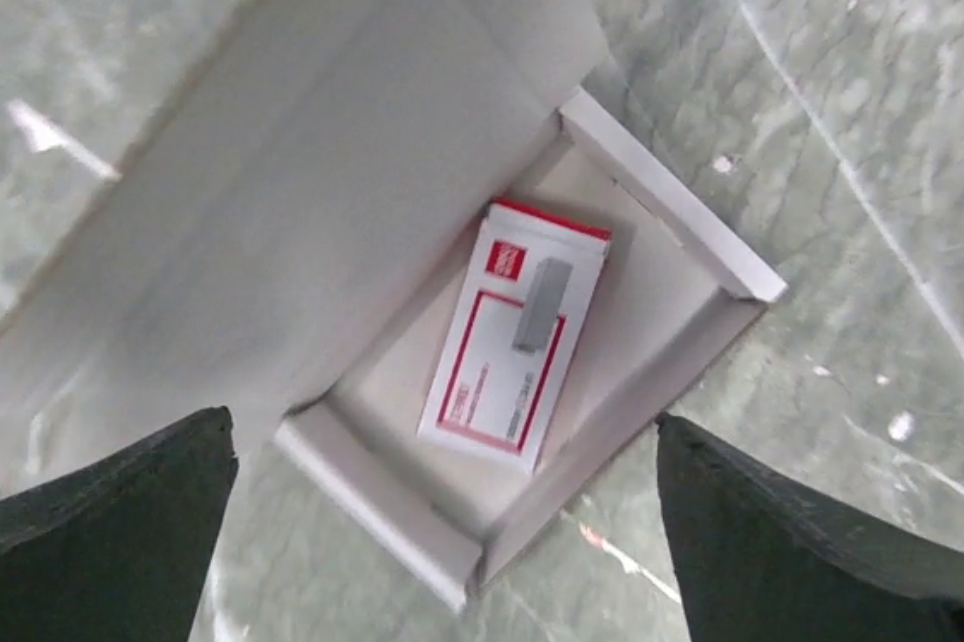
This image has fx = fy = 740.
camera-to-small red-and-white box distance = 0.214 meters
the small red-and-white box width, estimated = 0.037 meters
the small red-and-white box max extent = 0.074 meters
